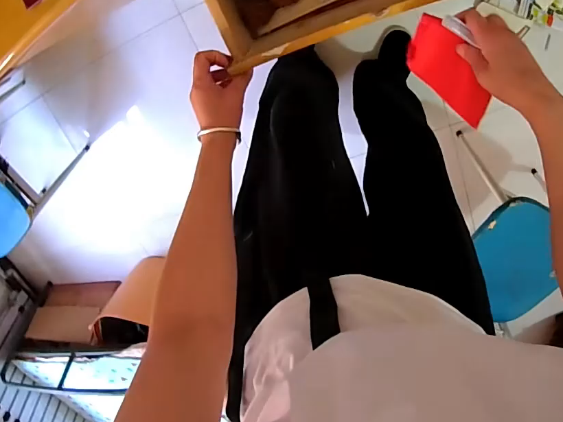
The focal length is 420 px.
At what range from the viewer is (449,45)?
42.2cm

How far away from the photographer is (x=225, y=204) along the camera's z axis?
1.531 ft

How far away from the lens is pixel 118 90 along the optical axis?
1.31 metres

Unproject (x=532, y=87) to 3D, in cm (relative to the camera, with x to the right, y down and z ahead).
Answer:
(24.2, -11.5, 34.3)

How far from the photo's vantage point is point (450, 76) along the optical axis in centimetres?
43.5

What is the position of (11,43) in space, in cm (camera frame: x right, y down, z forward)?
(-36.7, -20.4, 44.3)

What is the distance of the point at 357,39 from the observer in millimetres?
1072

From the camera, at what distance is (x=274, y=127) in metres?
0.74

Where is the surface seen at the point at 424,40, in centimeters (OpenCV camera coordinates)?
(16.4, -19.5, 43.7)

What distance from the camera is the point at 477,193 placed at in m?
1.30

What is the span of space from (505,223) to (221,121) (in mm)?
686

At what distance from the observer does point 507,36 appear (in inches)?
14.52

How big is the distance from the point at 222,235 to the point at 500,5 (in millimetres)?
978

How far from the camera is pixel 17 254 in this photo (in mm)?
1800
